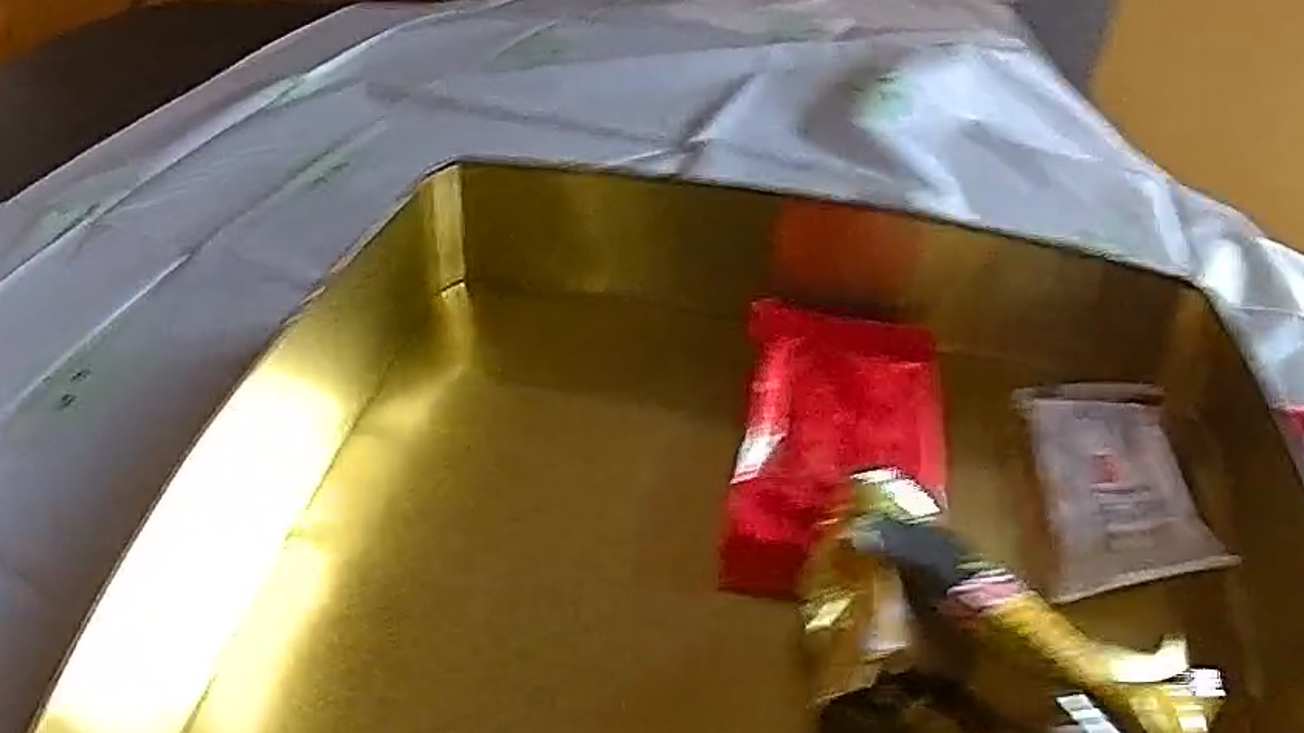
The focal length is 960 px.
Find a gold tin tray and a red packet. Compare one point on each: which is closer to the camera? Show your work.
Gold tin tray: pixel (450, 513), depth ~ 25.1 cm
Red packet: pixel (845, 394), depth ~ 28.4 cm
Depths: 25.1 < 28.4
Closer to the camera: gold tin tray
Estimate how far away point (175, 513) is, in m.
0.185
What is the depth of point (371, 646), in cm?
21.8
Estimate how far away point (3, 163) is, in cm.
39.3
